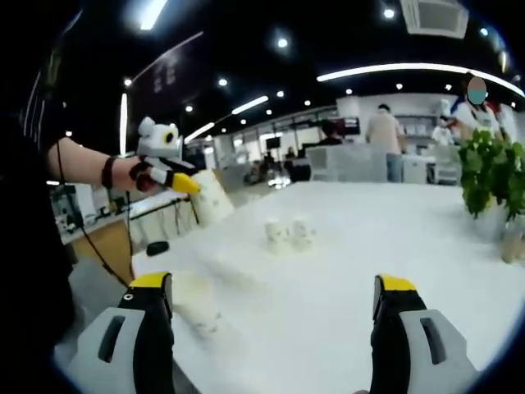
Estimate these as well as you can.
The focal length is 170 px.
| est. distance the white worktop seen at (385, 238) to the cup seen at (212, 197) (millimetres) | 433 |
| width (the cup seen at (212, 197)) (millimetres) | 57 |
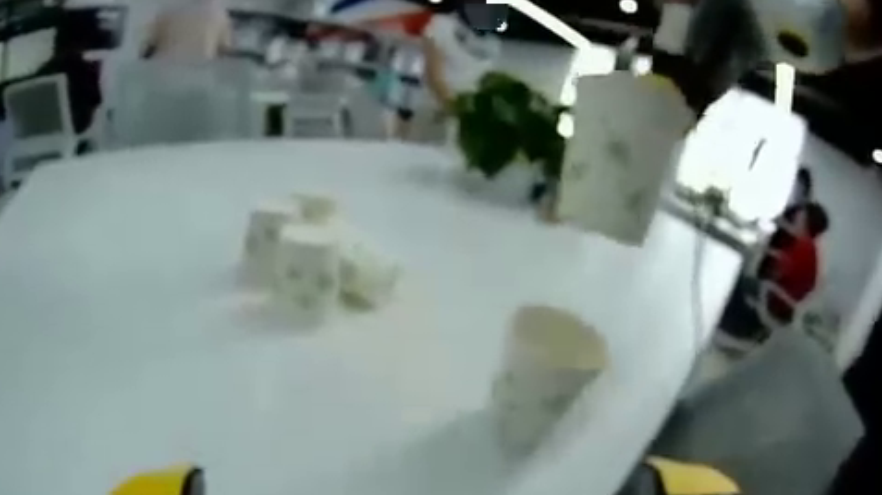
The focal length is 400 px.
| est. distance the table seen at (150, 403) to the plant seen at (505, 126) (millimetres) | 800 |
